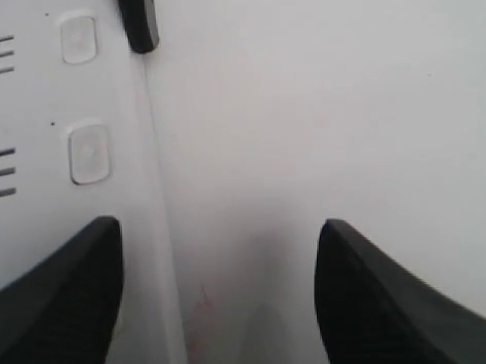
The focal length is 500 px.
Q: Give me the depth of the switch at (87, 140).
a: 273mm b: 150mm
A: b
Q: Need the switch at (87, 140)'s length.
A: 18mm
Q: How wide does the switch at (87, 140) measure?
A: 11mm
